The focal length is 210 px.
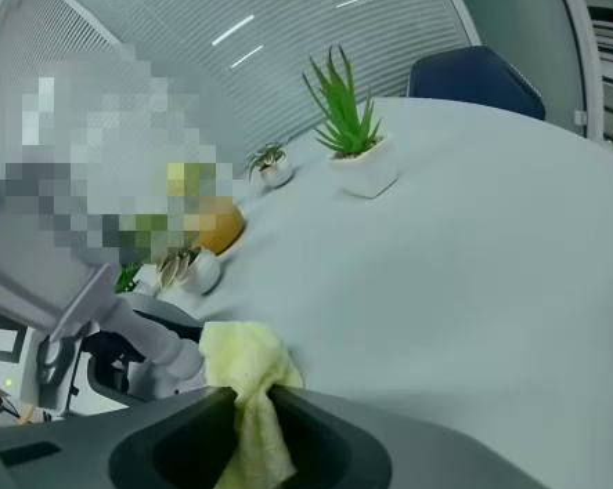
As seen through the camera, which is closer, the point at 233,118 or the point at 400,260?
the point at 400,260

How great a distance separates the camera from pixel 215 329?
0.310ft

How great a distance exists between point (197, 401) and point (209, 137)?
2.896 feet

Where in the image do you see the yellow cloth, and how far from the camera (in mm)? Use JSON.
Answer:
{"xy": [244, 372], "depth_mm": 86}

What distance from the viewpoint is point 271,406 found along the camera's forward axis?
0.084 m

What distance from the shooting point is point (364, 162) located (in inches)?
7.48

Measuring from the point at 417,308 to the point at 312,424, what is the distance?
0.084 metres

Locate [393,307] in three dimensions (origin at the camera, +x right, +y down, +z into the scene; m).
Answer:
(0.053, 0.035, 0.121)

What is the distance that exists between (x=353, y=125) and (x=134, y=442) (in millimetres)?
234

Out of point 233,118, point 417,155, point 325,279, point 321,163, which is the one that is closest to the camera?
point 325,279

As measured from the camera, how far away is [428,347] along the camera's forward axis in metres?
0.095

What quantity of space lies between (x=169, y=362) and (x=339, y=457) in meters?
0.098

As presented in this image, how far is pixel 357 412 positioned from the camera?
67 millimetres

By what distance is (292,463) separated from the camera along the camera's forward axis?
2.71 inches

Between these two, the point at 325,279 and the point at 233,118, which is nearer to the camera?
the point at 325,279

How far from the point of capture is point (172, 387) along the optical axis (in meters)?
0.131

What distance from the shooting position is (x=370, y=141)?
19.2 centimetres

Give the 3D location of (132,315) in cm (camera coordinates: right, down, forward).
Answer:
(-8.7, 3.4, 7.7)
